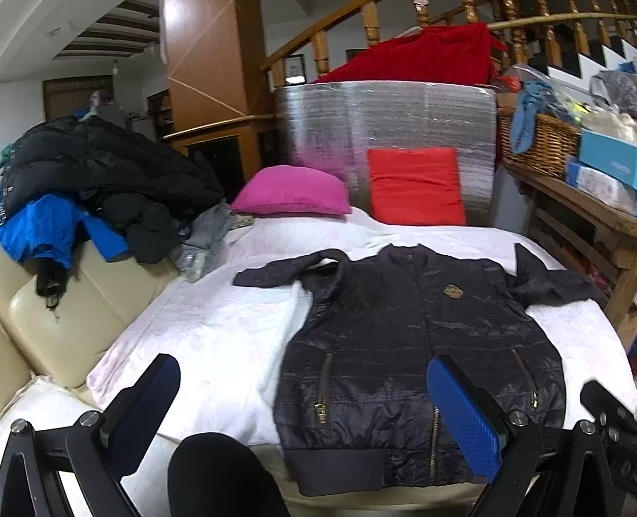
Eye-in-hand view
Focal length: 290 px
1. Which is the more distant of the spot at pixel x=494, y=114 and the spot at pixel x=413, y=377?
spot at pixel x=494, y=114
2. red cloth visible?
yes
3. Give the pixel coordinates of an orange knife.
not in view
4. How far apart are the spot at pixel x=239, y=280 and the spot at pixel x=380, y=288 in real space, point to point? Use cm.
36.4
